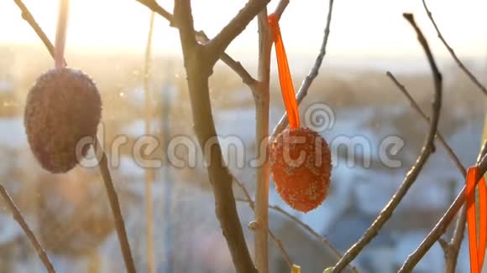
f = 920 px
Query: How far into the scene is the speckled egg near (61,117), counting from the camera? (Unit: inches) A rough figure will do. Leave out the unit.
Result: 19
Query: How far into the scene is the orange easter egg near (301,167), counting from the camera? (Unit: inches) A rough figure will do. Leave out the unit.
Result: 24
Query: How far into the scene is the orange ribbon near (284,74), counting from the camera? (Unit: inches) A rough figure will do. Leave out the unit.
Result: 24
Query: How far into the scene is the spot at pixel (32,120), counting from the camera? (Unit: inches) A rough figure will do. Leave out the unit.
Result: 19
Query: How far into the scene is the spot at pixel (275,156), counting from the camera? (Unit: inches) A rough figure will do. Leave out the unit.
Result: 25
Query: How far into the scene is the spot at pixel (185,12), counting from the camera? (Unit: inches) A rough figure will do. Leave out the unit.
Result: 19
